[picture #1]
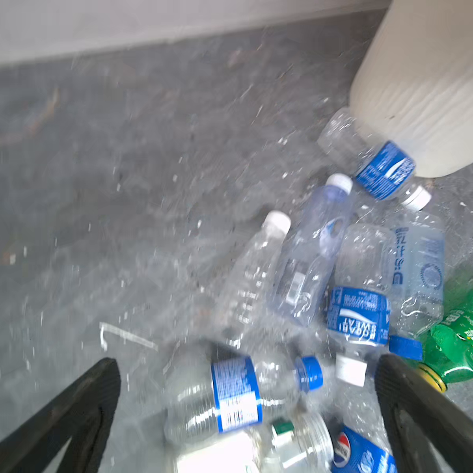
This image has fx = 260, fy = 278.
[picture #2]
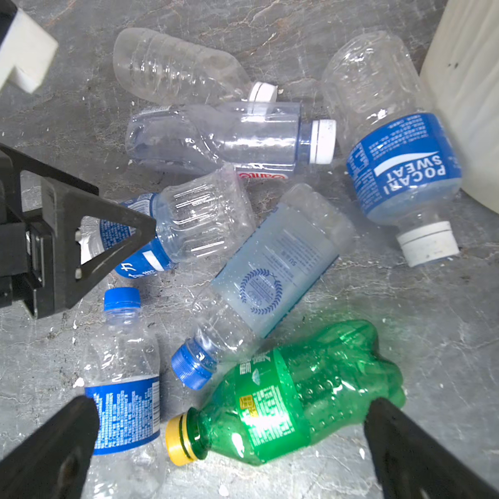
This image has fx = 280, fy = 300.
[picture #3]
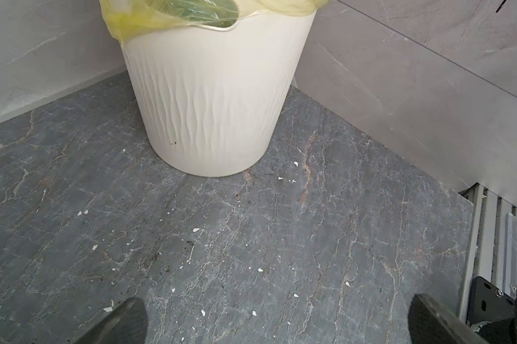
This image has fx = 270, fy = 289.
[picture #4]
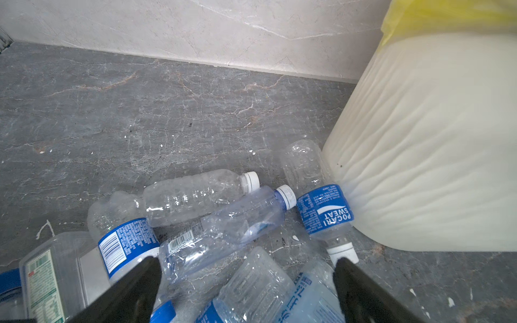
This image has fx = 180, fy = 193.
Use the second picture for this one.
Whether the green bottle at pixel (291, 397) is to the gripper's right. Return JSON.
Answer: {"estimate": true}
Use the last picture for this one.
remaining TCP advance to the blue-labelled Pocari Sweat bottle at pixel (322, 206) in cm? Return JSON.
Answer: {"estimate_cm": 11.4}
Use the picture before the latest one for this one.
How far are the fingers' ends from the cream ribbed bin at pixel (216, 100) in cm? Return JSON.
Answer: {"estimate_cm": 25.9}
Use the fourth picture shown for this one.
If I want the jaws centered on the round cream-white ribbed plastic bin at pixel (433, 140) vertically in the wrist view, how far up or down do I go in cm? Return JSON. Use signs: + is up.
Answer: {"up_cm": 4.2}
